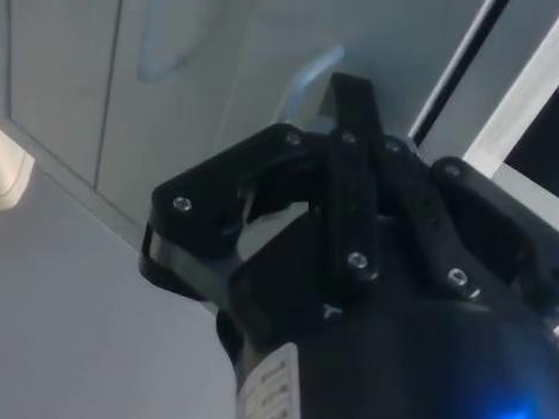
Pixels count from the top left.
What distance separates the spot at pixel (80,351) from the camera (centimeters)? Around 126.8 centimeters.
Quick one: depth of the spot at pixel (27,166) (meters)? The camera is 0.655 meters from the spot at pixel (27,166).
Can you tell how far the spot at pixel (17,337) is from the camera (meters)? Estimated at 1.268 meters.
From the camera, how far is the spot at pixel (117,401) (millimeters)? Its depth is about 1238 millimeters.
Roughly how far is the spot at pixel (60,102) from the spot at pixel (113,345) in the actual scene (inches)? 37.0 inches or so.
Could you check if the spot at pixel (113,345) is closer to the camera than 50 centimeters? No
